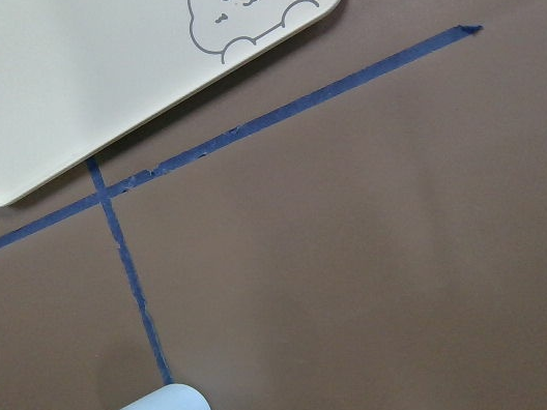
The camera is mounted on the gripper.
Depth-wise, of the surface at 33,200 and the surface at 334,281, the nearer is the surface at 334,281.
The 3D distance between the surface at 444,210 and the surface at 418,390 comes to 13.2 centimeters.
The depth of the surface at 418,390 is 34.9 centimeters.
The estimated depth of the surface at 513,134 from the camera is 32.6 centimeters.
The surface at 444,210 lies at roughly 33.9 centimeters from the camera.
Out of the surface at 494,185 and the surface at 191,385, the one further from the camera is the surface at 191,385.
